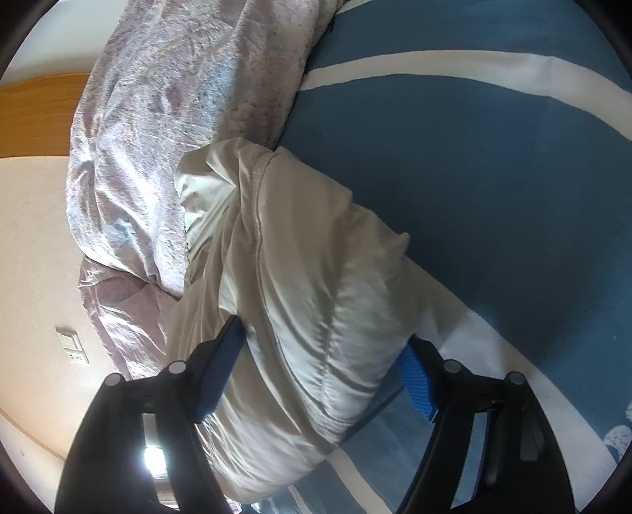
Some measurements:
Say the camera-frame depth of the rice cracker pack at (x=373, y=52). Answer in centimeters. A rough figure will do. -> not found
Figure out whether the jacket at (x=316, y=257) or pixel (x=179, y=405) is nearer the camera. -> pixel (x=179, y=405)
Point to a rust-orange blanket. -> can't see any rust-orange blanket
